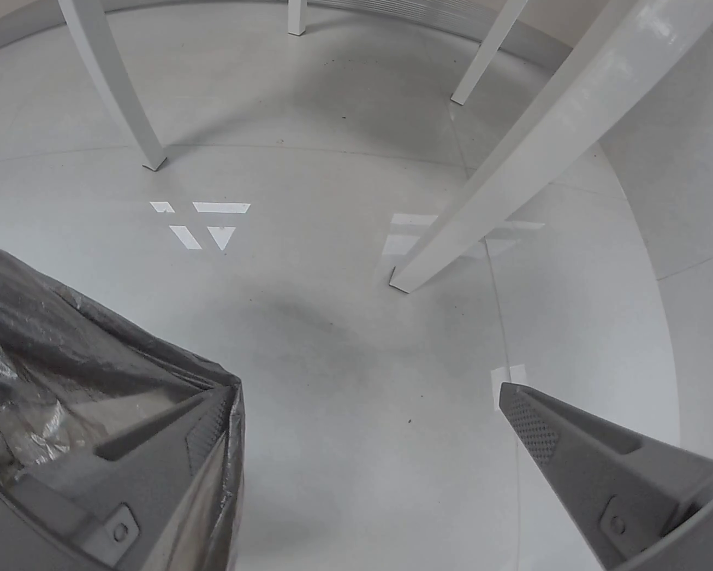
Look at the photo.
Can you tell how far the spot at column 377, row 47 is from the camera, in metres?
0.429 m

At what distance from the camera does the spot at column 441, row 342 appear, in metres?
0.301 m

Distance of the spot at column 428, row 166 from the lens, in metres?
0.364 m

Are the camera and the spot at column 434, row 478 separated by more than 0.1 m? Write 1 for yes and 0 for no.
1

